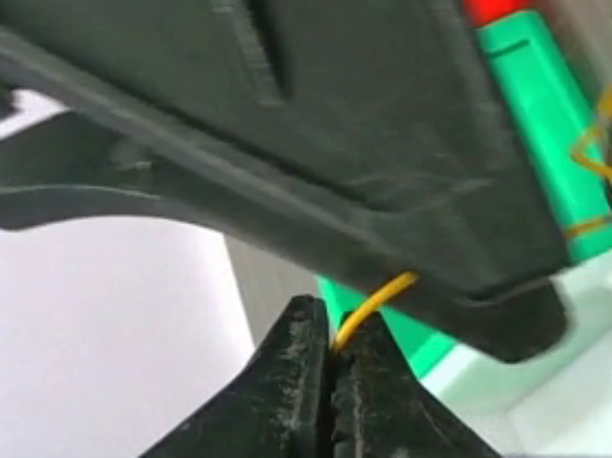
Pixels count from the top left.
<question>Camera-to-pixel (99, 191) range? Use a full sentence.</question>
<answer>The estimated depth of pixel (99, 191) from the camera is 173 mm.</answer>
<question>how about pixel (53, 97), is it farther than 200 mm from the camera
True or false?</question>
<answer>false</answer>
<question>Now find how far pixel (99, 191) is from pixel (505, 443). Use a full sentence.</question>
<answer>Measured point to point, pixel (505, 443) and pixel (99, 191) are 379 mm apart.</answer>
